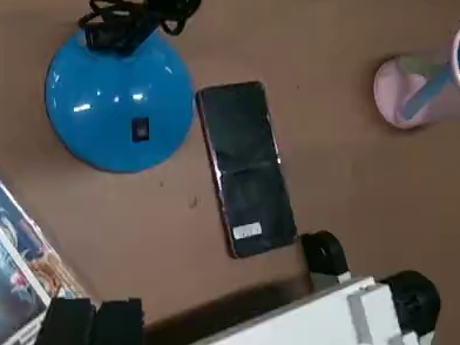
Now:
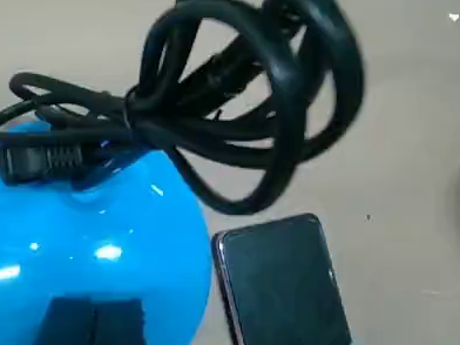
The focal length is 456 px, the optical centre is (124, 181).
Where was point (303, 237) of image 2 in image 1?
[252, 94]
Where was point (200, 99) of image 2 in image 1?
[171, 2]
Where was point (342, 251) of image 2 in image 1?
[278, 106]
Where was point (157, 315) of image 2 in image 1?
[164, 128]
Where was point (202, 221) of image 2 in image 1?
[190, 81]
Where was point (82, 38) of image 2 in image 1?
out of view
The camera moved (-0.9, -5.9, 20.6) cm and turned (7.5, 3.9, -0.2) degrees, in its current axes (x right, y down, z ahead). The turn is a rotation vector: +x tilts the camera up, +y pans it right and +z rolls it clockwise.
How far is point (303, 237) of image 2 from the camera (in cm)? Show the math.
Same point in image 1: (252, 94)
Lens distortion: small
Without the rotation = (252, 94) rotated by (-7.5, -3.9, 0.2) degrees = (218, 156)
Parallax in x = 218 - 303 = -85 px
Pixels from centre = 218 - 124 = 94 px
Depth = (focal length * move right - pixels from centre * move ahead) / parallax = (456 * (-0.9) - 94 * 20.6) / (-85) = (-410.4 - 1936.4) / (-85) = -2346.8 / (-85) = 27.6 cm
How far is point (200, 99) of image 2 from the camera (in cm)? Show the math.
Same point in image 1: (171, 2)
Lens distortion: small
Without the rotation = (171, 2) rotated by (-7.5, -3.9, 0.2) degrees = (139, 69)
Parallax in x = 139 - 200 = -61 px
Pixels from centre = 139 - 124 = 15 px
Depth = (focal length * move right - pixels from centre * move ahead) / parallax = (456 * (-0.9) - 15 * 20.6) / (-61) = (-410.4 - 309) / (-61) = -719.4 / (-61) = 11.8 cm
